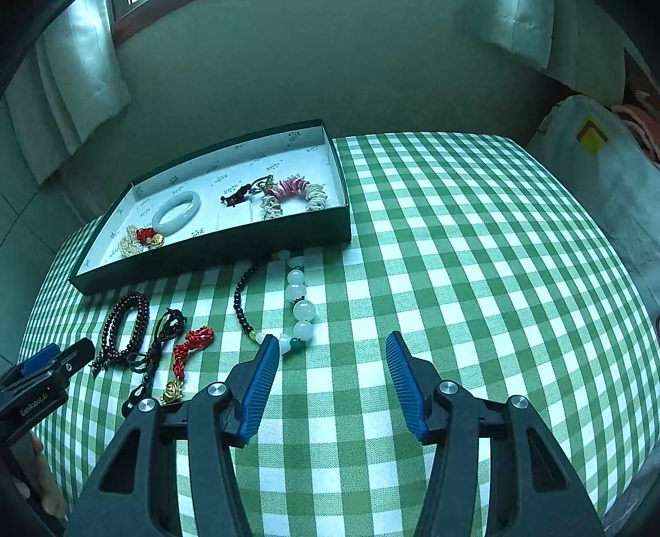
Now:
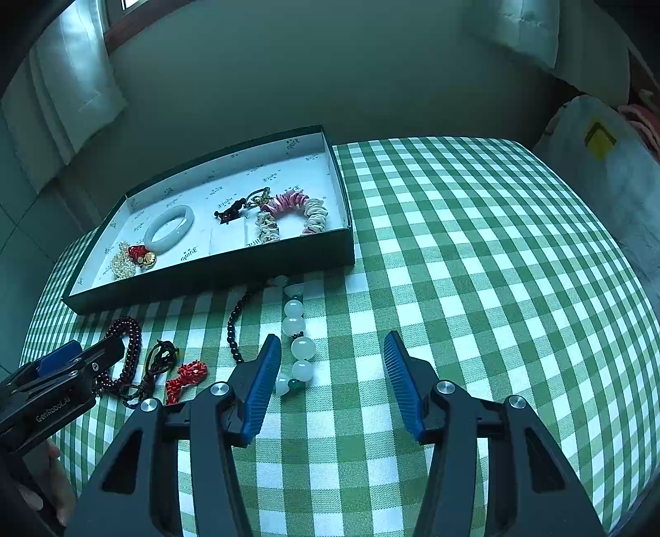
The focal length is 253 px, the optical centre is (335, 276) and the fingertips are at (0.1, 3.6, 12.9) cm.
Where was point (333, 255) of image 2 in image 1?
[331, 231]
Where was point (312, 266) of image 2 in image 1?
[312, 241]
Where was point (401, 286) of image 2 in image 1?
[393, 260]
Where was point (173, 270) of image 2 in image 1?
[181, 248]
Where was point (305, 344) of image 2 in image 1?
[306, 306]
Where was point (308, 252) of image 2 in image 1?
[308, 228]
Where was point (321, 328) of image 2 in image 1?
[321, 295]
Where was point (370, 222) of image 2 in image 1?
[365, 205]
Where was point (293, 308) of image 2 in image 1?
[295, 276]
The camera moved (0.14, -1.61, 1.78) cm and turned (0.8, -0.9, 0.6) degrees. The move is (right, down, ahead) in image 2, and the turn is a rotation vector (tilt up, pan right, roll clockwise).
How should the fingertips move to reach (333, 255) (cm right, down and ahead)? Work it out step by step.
Same point in image 1: (331, 231)
Lens distortion: too large to triangulate
Estimated depth ≈ 16.4 cm
Right of the camera = (x − centre x) × depth / focal length = (333 − 335) × 16.4 / 253 = -0.1 cm
Down from the camera = (y − centre y) × depth / focal length = (255 − 276) × 16.4 / 253 = -1.4 cm
Offset = (right, down, depth) − fingertips = (-0.1, -1.4, 16.4) − (0.1, 3.6, 12.9) = (-0.2, -5.0, 3.5) cm
Between the fingers? no
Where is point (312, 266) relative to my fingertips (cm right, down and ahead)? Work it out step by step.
Same point in image 1: (312, 241)
Lens distortion: small
Corrected for the turn = (312, 241) rotated by (-0.8, 0.9, -0.6) degrees = (316, 245)
Shift in y = 245 − 266 = -21 px
Pixels from centre = 245 − 276 = -31 px
Depth = (focal length × move down − pixels from centre × move ahead) / shift = (253 × (-1.61) − (-31) × 1.78) / (-21) = (-407.33 − (-55.18)) / (-21) = -352.15 / (-21) = 16.8 cm
Right of the camera = (x − centre x) × depth / focal length = (312 − 335) × 16.8 / 253 = -1.5 cm
Down from the camera = (y − centre y) × depth / focal length = (266 − 276) × 16.8 / 253 = -0.7 cm
Offset = (right, down, depth) − fingertips = (-1.5, -0.7, 16.8) − (0.1, 3.6, 12.9) = (-1.6, -4.3, 3.9) cm
Between the fingers? no
